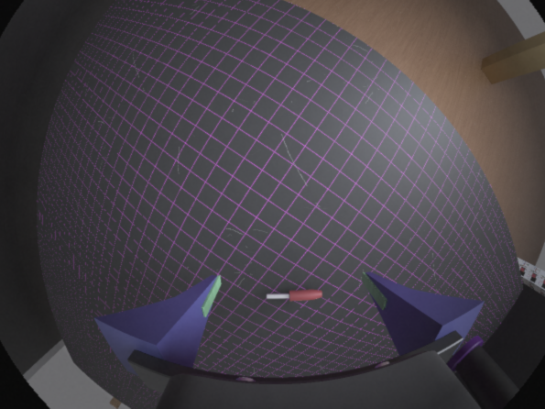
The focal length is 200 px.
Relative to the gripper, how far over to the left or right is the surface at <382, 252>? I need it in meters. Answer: Just about 0.075 meters to the right.
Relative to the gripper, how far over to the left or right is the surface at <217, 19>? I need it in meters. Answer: Just about 0.058 meters to the left.
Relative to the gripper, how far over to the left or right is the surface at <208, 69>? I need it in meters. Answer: Just about 0.060 meters to the left.
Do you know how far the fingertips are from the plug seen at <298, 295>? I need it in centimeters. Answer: Looks like 4.3 centimeters.
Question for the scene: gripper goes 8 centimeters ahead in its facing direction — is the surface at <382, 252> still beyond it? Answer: Nope
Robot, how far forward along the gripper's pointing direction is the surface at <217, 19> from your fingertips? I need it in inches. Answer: The surface at <217, 19>: 1.3 inches.
